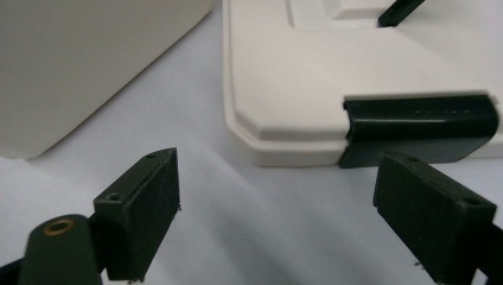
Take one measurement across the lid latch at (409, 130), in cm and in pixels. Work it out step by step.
Physical span ≈ 6.7 cm
Edges: (348, 132), (496, 128)
Span in pixels = √((496 − 348)² + (132 − 128)²) = 148 px
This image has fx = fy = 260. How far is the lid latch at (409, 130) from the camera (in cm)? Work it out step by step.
Depth = focal length × physical span ÷ span in pixels = 260 × 6.7 ÷ 148 = 11.8 cm
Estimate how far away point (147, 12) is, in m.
0.137
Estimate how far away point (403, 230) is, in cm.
7.9
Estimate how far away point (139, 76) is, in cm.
16.1
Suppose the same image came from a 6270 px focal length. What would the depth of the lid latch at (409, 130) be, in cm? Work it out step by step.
Depth = focal length × physical span ÷ span in pixels = 6270 × 6.7 ÷ 148 = 283.8 cm
